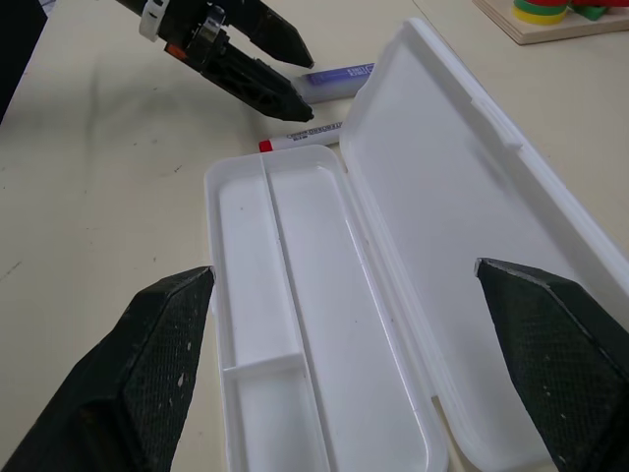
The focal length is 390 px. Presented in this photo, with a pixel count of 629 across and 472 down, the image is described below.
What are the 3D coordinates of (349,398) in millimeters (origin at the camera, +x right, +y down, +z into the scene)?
(18, 74, 178)

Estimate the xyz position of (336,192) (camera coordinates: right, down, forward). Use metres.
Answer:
(0.018, -0.029, 0.252)

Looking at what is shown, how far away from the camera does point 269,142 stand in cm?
27.3

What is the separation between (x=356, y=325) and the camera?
197 millimetres

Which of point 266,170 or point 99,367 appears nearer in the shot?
point 99,367

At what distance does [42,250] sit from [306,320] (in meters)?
0.165

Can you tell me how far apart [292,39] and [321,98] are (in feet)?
0.159

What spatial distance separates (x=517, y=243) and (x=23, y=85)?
405 millimetres

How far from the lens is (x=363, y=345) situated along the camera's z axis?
19.2 cm

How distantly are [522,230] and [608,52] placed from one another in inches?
14.00

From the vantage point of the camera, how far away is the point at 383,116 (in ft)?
0.723

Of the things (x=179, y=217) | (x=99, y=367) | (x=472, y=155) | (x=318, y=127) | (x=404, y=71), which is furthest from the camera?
(x=318, y=127)

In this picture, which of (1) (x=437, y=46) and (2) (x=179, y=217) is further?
(2) (x=179, y=217)

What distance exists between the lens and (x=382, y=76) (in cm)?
22.1

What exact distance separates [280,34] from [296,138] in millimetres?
83

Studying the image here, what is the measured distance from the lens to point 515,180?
13.9 centimetres

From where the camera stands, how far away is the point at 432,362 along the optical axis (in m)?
0.175

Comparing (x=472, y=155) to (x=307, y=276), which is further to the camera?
(x=307, y=276)

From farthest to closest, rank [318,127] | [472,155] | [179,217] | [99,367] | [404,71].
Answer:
[318,127], [179,217], [404,71], [472,155], [99,367]

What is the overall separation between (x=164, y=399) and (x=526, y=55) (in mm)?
425

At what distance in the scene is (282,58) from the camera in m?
0.304

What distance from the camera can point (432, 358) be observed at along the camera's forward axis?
6.91 inches

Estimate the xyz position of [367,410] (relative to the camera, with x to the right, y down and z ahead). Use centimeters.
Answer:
(2.6, 7.9, 17.5)
